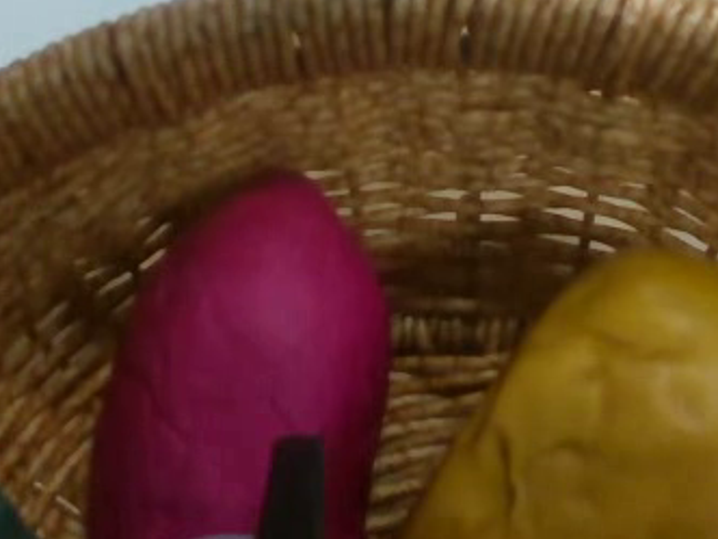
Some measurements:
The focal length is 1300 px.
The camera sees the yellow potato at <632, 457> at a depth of 18.1 cm.
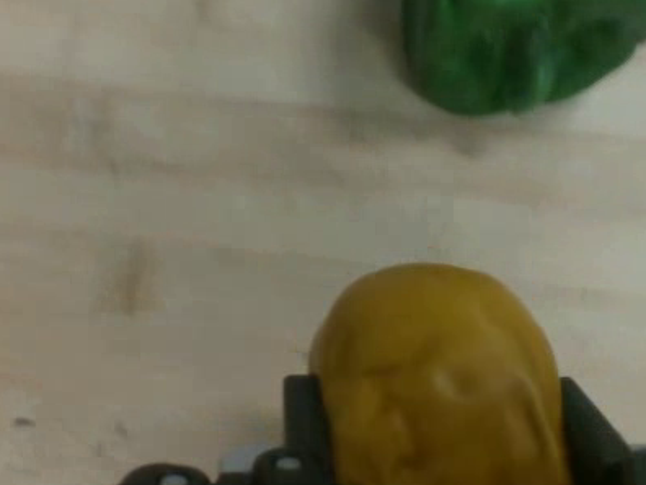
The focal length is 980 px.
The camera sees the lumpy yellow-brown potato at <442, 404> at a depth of 15.4 cm.
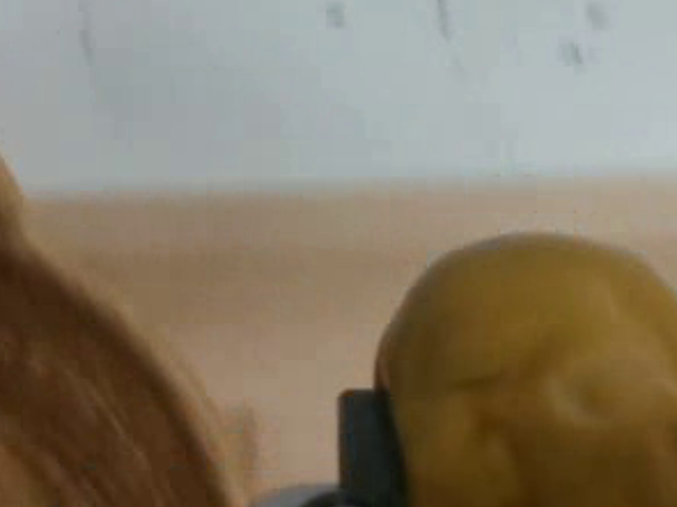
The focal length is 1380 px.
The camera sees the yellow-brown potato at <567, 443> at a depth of 15.1 cm.
